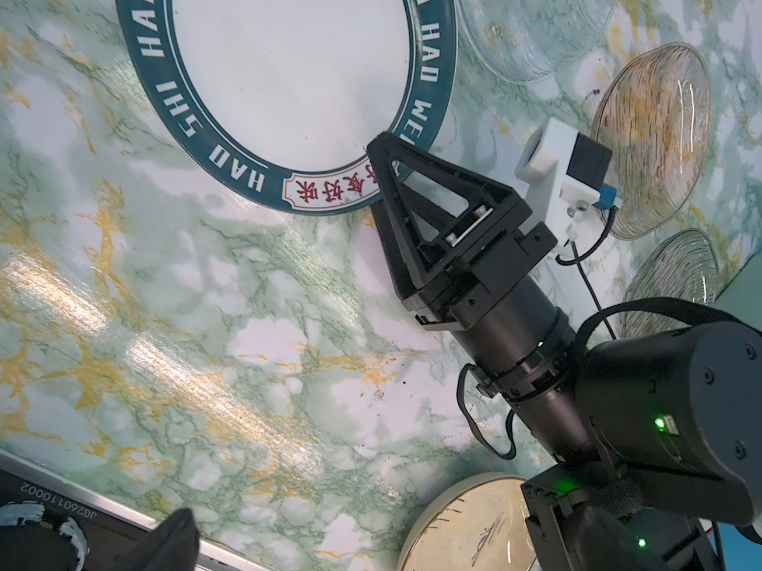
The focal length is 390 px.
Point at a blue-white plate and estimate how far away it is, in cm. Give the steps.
Pixel: (278, 70)
Endpoints: (149, 97), (449, 97)
Span in pixels = 449 - 149 = 300 px
Physical span: about 17.8 cm
Depth = focal length * physical span / span in pixels = 390 * 17.8 / 300 = 23.1 cm
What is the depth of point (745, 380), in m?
0.157
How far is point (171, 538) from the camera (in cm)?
8.6
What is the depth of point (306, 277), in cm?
26.8
